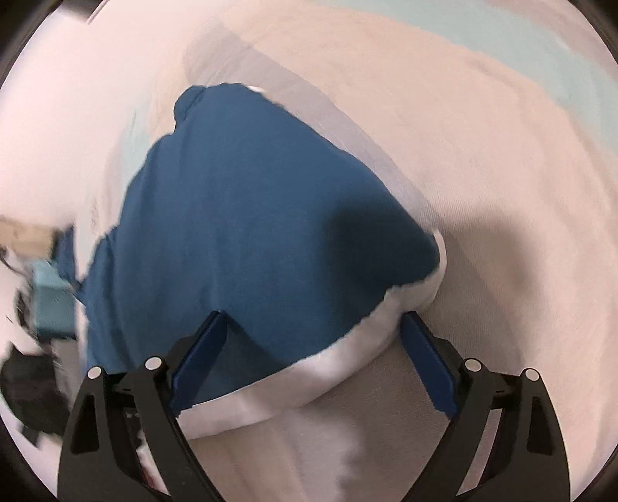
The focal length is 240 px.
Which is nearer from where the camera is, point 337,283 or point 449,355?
point 449,355

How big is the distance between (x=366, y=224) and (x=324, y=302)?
40mm

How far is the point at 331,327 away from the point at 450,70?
0.557ft

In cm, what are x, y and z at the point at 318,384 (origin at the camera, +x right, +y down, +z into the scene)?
(0.2, 6.3, 10.3)

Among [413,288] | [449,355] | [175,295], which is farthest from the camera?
[175,295]

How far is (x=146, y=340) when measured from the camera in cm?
14.3

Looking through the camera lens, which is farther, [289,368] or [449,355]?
[289,368]

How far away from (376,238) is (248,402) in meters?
0.110

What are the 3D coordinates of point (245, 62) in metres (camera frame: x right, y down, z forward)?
(-0.079, -0.220, 0.200)

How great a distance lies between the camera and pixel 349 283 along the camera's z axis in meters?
0.104

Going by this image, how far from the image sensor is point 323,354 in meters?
0.103

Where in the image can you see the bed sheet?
[483,155]

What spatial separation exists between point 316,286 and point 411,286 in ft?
0.141

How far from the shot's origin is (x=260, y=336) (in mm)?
114

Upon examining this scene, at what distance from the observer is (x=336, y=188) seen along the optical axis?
0.113 m

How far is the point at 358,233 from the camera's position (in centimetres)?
10.6

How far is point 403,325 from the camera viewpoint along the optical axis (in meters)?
0.098

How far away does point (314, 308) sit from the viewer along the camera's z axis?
10.7 centimetres
